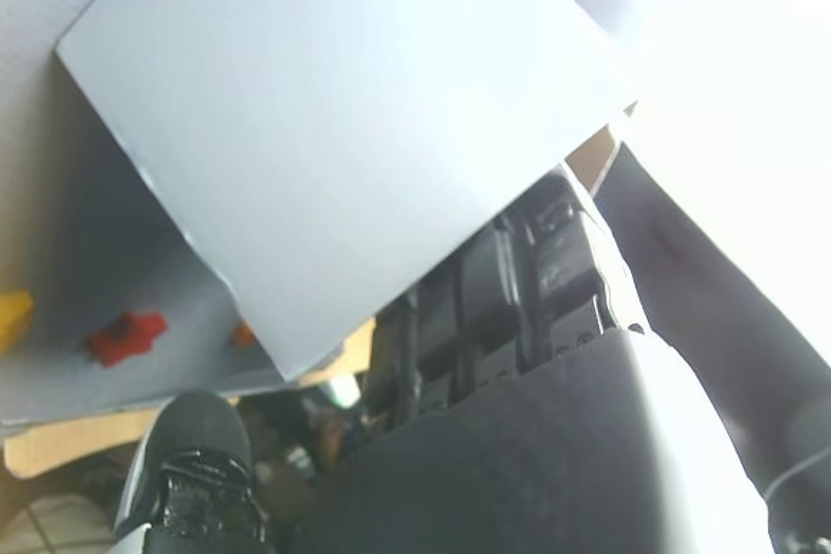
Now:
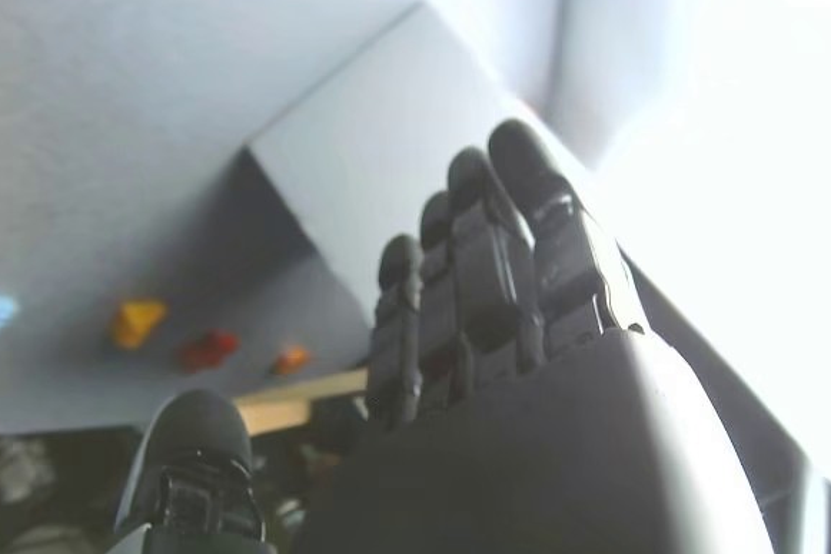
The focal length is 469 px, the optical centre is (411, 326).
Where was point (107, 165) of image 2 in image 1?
out of view
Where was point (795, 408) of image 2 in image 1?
out of view
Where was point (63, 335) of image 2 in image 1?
out of view
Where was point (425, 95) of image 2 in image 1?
out of view
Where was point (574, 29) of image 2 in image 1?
out of view
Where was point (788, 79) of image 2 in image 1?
out of view
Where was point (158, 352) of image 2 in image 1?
[56, 347]
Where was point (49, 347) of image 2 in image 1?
out of view
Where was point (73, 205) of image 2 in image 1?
out of view
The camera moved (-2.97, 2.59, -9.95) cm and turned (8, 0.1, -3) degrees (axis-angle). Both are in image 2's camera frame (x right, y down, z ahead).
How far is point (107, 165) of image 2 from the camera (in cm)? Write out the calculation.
Match in image 1: out of view, so can't triangulate
Estimated depth ≈ 25.0 cm
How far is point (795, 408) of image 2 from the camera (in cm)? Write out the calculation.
Match in image 1: out of view, so can't triangulate
Estimated depth ≈ 50.1 cm
